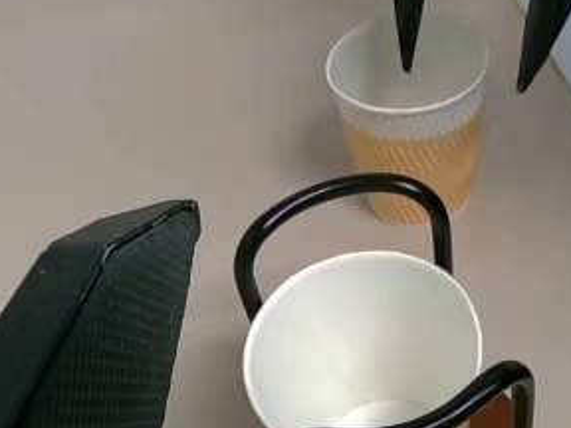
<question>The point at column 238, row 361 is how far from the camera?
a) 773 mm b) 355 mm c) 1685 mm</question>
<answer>b)</answer>
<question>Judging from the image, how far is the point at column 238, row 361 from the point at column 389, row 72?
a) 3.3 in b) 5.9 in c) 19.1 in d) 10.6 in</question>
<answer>b)</answer>
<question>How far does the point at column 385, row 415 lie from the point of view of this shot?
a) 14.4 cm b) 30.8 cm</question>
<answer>b)</answer>
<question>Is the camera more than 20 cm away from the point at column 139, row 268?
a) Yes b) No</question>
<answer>b)</answer>
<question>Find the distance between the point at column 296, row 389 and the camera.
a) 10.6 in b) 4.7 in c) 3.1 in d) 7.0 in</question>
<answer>a)</answer>
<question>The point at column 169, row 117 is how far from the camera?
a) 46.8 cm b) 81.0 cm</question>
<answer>a)</answer>
